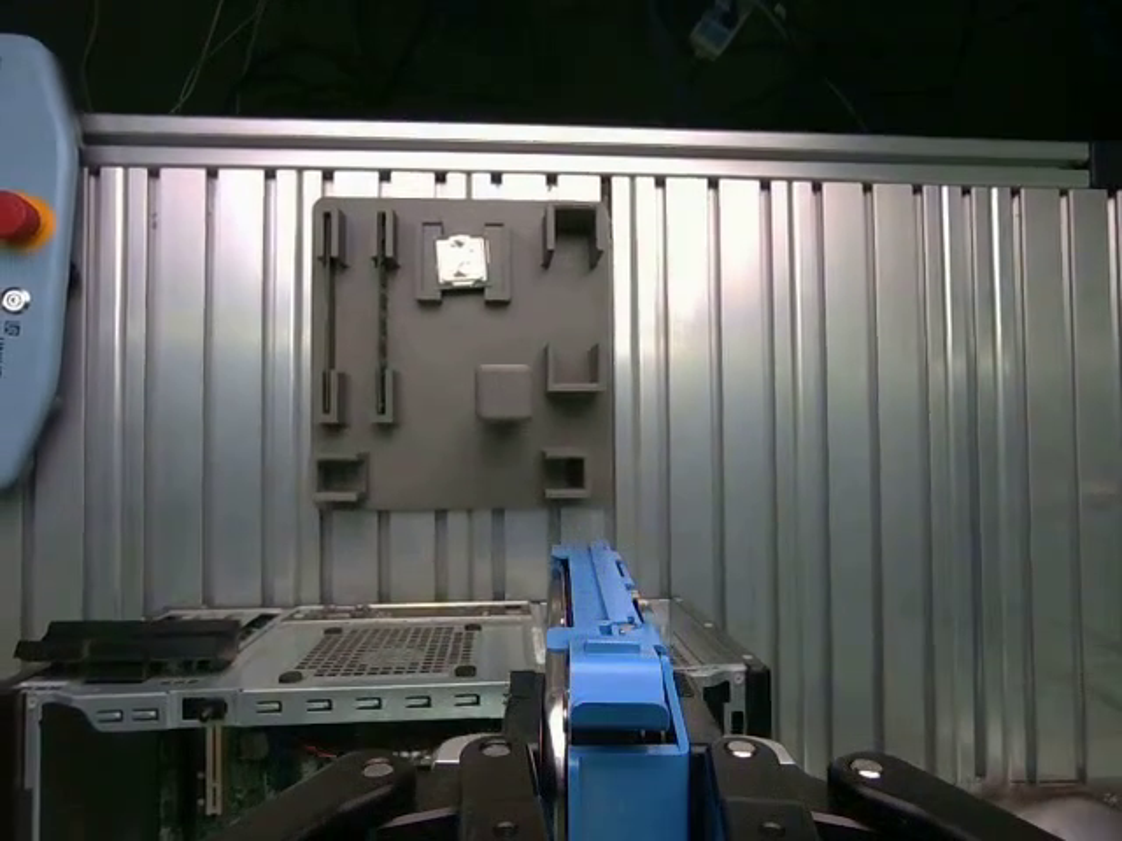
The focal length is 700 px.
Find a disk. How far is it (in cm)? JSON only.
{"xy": [591, 617], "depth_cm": 16.6}
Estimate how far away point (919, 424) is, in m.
0.518
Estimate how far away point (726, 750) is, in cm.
10.9
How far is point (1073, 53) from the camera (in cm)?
140.4
